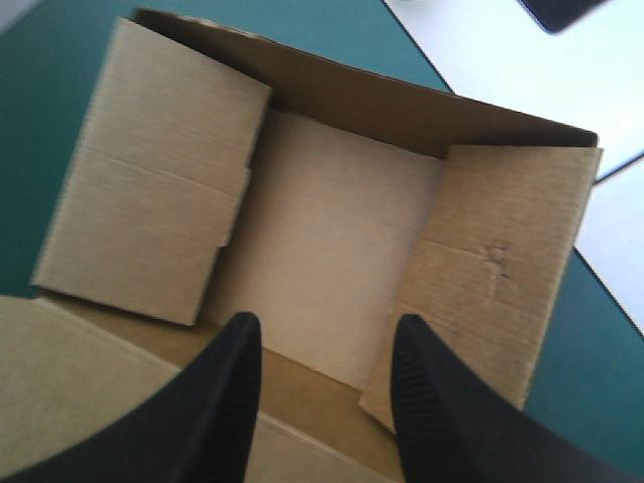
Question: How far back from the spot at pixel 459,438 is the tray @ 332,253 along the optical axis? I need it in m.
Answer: 0.313 m

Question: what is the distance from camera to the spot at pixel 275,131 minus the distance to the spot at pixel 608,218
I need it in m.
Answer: 0.068 m

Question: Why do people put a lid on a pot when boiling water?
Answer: A lid keeps the heat in, so the water boils faster.

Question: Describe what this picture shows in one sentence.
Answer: Two dark gripper fingers reach over an open, empty cardboard box with its flaps spread out on a dark teal and white surface.

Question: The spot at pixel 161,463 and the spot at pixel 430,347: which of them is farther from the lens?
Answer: the spot at pixel 430,347

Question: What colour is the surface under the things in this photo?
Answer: Dark teal, with a white area

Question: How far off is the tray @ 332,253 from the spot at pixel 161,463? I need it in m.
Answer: 0.323 m

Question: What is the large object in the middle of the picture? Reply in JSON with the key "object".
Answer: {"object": "open cardboard box"}

